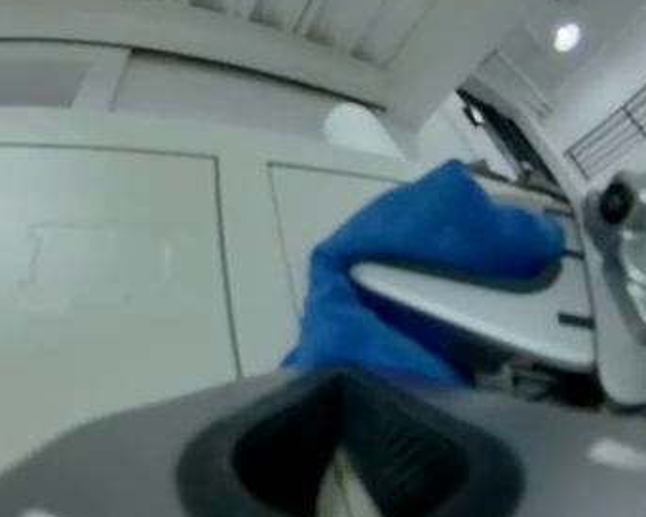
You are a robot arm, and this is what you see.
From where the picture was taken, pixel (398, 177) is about 22.8 centimeters away.
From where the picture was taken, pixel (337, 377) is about 10.8 centimeters away.
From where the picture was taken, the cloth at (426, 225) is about 11.0 centimeters away.
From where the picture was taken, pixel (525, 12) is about 74.2 centimeters away.
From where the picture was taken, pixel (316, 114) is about 103.4 centimeters away.
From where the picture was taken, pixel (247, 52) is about 86.7 centimeters away.
